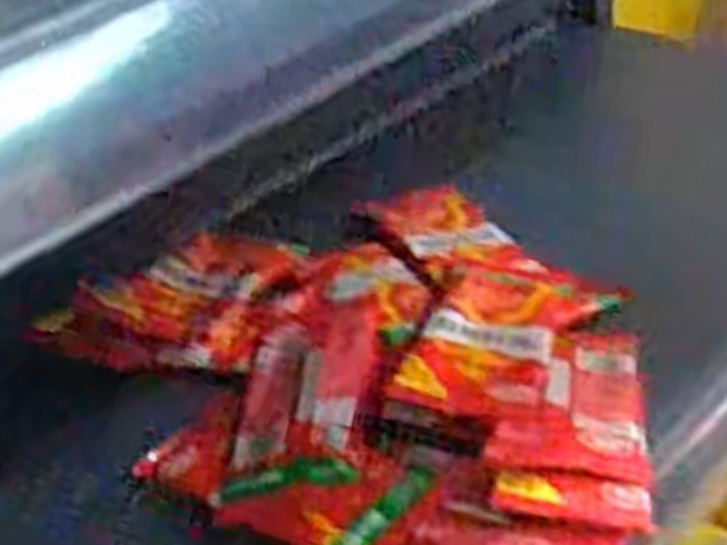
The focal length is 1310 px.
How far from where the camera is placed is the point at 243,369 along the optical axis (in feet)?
2.44

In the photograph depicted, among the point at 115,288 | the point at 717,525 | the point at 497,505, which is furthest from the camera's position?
the point at 717,525

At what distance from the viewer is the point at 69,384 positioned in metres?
0.71

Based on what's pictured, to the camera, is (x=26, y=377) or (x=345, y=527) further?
(x=26, y=377)

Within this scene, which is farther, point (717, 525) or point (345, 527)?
point (717, 525)

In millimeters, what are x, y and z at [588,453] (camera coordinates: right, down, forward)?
(109, 88, 630)

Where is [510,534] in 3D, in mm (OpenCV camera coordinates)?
(70, 124, 614)

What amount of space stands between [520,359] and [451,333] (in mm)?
39

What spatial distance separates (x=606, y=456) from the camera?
0.63 m

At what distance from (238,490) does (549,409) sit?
162 millimetres

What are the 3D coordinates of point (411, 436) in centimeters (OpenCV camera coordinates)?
(2.4, 8.3, 66.0)

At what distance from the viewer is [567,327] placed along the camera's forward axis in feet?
2.55

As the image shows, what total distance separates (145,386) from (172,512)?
9.6 centimetres

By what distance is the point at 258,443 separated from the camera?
68.2cm

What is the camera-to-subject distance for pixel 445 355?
2.231 feet

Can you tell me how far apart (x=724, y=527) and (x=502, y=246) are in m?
0.34

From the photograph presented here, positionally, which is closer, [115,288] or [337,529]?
[337,529]

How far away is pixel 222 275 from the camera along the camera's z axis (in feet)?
2.71

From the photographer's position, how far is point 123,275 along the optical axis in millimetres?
800

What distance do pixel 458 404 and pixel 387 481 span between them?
0.06m

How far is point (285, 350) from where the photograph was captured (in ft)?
2.41

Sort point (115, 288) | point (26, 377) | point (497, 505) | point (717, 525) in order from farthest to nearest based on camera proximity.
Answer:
point (717, 525), point (115, 288), point (26, 377), point (497, 505)
